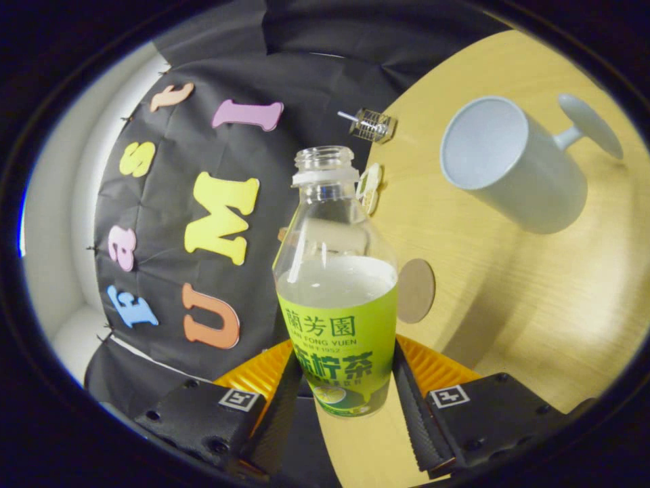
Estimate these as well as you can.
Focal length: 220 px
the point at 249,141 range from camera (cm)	68.7
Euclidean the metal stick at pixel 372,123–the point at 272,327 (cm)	86.3
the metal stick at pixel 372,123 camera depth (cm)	47.2
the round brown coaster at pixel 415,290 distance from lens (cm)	29.5
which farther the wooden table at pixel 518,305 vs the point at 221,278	point at 221,278
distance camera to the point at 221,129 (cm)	67.2
